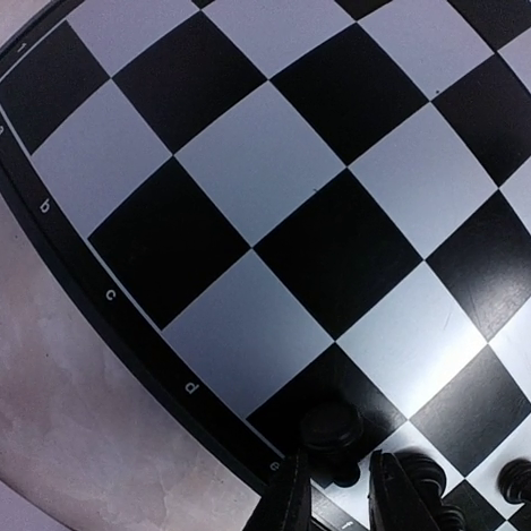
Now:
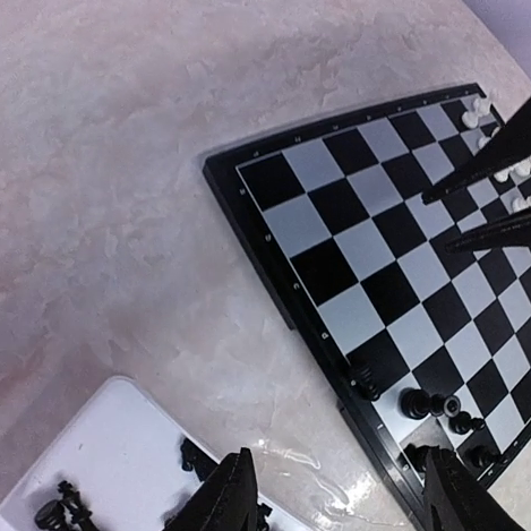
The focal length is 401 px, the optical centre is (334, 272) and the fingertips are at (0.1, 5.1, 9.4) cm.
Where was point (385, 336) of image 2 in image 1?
[337, 361]
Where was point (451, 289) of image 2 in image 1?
[499, 210]
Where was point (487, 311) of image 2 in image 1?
out of view
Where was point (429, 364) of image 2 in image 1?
[452, 394]
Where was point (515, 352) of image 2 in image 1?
out of view
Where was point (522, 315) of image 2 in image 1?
out of view
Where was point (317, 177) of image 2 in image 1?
[136, 35]
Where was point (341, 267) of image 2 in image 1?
[204, 225]
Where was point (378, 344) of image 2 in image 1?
[324, 381]
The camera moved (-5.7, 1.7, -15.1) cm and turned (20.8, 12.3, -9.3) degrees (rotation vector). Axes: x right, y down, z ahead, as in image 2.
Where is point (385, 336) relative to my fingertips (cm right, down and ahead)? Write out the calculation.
Match in image 1: (337, 361)
Lens distortion: small
With the camera's turn undone = (337, 361) rotated by (-20.8, -12.3, 9.3) degrees = (211, 532)
Parallax in y = 532 - 336 = 196 px
Pixels from centre = 532 - 272 = 260 px
Depth = (focal length * move down - pixels from centre * move ahead) / parallax = (401 * 1.7 - 260 * (-15.1)) / 196 = (681.7 - (-3926)) / 196 = 4607.7 / 196 = 23.5 cm
Right of the camera = (x - centre x) * depth / focal length = (385 - 334) * 23.5 / 401 = 3.0 cm
Down from the camera = (y - centre y) * depth / focal length = (336 - 272) * 23.5 / 401 = 3.8 cm
Offset = (right, down, depth) - fingertips = (3.0, 3.8, 23.5) - (0.1, 5.1, 9.4) = (2.9, -1.3, 14.1) cm
Between the fingers? no
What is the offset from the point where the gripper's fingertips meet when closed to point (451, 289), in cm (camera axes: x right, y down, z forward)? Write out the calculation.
Match in image 1: (499, 210)
Lens distortion: noticeable, but triangulation still works here
With the camera's turn undone = (499, 210) rotated by (-20.8, -12.3, 9.3) degrees = (403, 376)
Parallax in y = 376 - 289 = 87 px
Pixels from centre = 376 - 272 = 104 px
Depth = (focal length * move down - pixels from centre * move ahead) / parallax = (401 * 1.7 - 104 * (-15.1)) / 87 = (681.7 - (-1570.4)) / 87 = 2252.1 / 87 = 25.9 cm
Right of the camera ~ 7.8 cm
Down from the camera ~ 1.1 cm
Offset = (right, down, depth) - fingertips = (7.8, 1.1, 25.9) - (0.1, 5.1, 9.4) = (7.7, -4.0, 16.5) cm
Between the fingers? no
